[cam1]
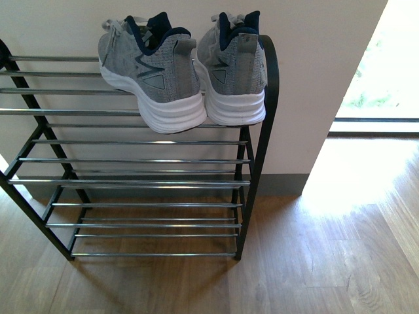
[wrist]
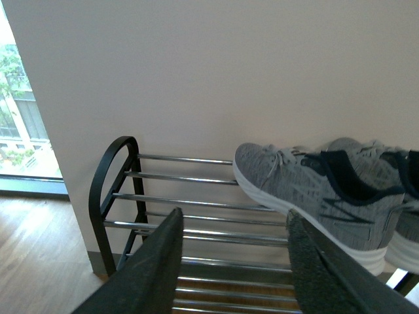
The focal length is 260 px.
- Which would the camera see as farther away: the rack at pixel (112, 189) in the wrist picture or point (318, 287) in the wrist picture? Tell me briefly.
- Farther: the rack at pixel (112, 189) in the wrist picture
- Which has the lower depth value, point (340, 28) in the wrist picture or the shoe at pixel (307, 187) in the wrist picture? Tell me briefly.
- the shoe at pixel (307, 187) in the wrist picture
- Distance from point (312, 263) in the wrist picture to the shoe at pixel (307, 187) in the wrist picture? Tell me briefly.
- About 28.1 cm apart.
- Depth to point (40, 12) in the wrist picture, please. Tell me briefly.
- Roughly 41.5 cm from the viewpoint.
